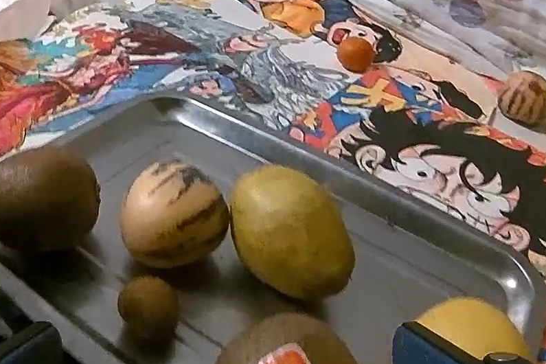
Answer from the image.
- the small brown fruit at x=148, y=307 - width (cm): 2.8
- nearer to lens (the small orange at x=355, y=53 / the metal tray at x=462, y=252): metal tray
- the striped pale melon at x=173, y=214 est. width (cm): 5.3
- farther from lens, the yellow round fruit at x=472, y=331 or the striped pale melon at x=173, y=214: striped pale melon
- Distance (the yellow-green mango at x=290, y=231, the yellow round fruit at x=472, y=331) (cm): 9.3
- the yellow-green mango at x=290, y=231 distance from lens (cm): 23.3
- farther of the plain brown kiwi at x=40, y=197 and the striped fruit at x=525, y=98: striped fruit
